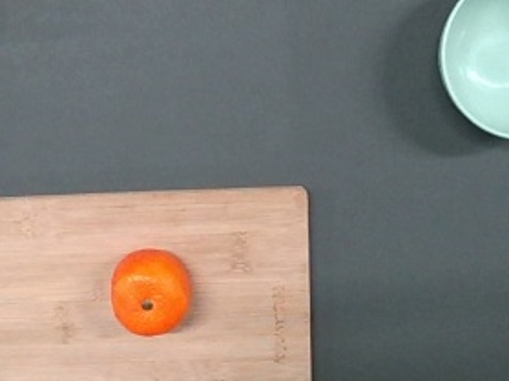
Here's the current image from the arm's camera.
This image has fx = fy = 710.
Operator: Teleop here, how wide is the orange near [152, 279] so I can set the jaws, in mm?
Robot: about 62 millimeters
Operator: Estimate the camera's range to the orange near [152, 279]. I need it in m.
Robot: about 0.554 meters
